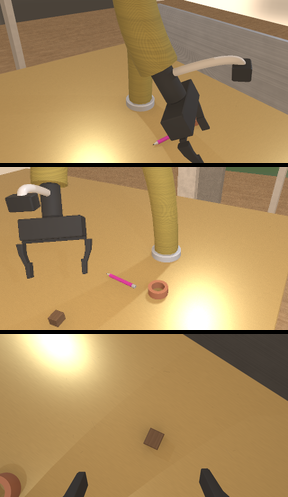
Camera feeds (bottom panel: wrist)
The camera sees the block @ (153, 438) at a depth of 0.239 m.
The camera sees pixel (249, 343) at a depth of 0.410 m.
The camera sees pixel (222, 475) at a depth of 0.253 m.
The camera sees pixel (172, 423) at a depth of 0.264 m.
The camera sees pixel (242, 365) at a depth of 0.489 m.
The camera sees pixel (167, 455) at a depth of 0.258 m.
